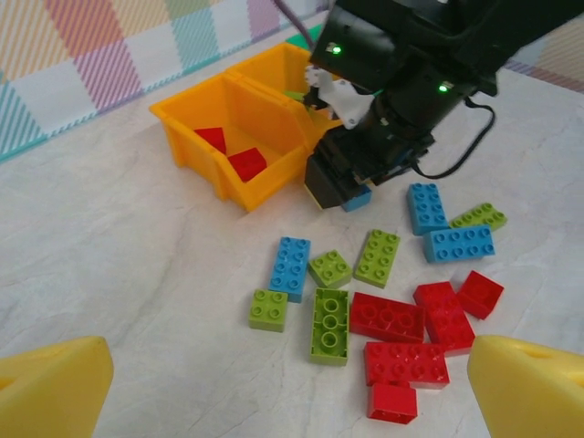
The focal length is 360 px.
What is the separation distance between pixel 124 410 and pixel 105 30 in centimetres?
52.8

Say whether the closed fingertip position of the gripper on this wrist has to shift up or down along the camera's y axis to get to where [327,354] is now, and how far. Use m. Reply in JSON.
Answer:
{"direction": "down", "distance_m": 0.080}

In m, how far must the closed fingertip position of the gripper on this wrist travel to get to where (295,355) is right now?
0.239

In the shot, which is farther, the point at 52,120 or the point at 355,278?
the point at 52,120

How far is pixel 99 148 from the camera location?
511 millimetres

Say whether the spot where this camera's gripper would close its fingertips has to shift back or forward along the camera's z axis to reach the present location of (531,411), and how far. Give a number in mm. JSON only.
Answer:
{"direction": "back", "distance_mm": 22}

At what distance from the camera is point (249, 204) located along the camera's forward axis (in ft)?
1.284

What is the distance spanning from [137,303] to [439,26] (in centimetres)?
34.6

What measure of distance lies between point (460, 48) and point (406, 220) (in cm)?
21.7

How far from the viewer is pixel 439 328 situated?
0.310 m

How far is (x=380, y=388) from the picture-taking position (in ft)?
0.884

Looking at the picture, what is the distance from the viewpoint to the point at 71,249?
1.303 ft

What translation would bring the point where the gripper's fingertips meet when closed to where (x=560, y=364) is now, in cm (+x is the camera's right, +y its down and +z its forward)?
(5.5, -0.6, -2.1)

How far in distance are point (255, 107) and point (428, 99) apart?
0.252m

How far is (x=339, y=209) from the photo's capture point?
1.398 ft

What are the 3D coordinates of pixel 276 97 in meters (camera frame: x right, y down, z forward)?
(-0.012, -0.151, 0.438)

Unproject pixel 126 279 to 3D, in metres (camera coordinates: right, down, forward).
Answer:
(-0.167, 0.062, 0.371)

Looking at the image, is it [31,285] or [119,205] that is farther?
[119,205]

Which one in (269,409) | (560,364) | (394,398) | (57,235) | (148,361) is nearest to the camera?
(560,364)

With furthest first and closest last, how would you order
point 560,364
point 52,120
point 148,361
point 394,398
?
1. point 52,120
2. point 148,361
3. point 394,398
4. point 560,364

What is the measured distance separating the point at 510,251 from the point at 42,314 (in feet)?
1.590

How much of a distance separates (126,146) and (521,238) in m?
0.520

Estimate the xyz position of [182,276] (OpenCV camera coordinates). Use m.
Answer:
(-0.108, 0.059, 0.372)

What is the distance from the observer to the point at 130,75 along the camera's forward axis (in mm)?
602

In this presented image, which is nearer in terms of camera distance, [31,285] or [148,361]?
[148,361]

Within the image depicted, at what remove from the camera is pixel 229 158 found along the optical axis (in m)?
0.449

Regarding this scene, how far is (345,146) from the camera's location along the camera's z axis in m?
0.337
